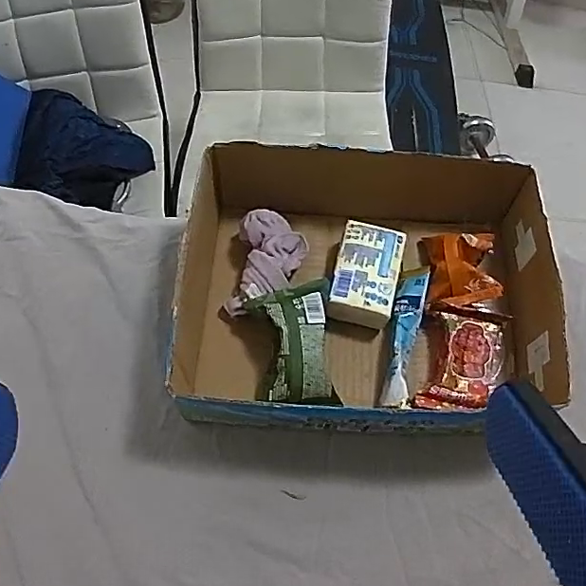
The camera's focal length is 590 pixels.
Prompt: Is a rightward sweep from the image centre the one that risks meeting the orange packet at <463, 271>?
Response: Yes

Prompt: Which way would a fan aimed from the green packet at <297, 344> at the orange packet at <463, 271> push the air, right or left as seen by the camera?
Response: Right

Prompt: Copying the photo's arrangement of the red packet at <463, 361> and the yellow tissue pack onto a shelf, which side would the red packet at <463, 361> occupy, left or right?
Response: Right

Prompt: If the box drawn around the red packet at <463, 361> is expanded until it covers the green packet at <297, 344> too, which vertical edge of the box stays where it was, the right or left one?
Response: Right

